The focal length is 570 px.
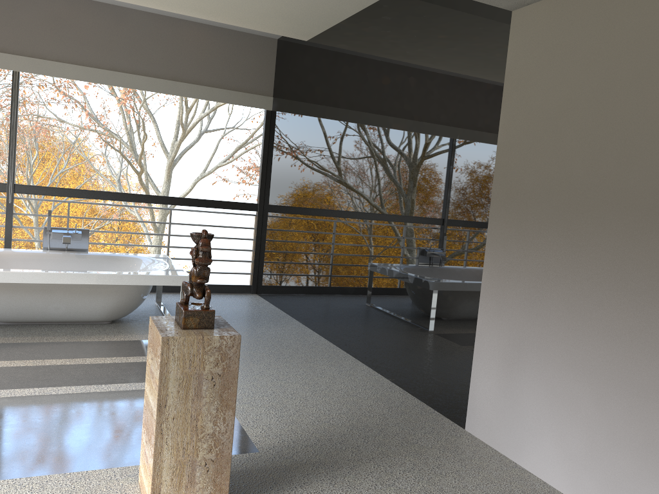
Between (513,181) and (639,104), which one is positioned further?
(513,181)

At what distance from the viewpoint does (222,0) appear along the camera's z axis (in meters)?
4.75

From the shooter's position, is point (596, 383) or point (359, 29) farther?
point (359, 29)

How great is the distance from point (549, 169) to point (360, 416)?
1701 mm

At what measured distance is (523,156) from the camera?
9.57 feet

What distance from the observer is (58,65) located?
5.71 meters

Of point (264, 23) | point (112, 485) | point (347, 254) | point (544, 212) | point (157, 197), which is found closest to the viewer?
point (112, 485)

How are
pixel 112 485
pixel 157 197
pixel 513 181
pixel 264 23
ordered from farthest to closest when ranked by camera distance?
pixel 157 197 → pixel 264 23 → pixel 513 181 → pixel 112 485

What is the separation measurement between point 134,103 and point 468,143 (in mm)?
16059

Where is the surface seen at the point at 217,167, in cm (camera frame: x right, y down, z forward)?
(-377, -247, 1913)

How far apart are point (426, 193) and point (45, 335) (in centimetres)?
304

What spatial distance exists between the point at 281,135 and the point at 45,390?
384 cm

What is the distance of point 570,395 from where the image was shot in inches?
101

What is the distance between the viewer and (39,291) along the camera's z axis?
14.3ft

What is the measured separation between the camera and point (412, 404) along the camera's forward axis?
11.6ft

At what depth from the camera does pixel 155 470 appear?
2.04 m

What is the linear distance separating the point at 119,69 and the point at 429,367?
14.8 feet

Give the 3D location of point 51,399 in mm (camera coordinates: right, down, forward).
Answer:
(-1522, 865, 3127)

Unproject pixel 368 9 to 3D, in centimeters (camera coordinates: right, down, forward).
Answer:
(31, -185, 457)

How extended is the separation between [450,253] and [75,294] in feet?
9.64

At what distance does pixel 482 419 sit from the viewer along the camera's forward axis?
3.10m

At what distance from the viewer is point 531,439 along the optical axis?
9.09 feet

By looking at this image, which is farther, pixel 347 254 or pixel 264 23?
pixel 264 23
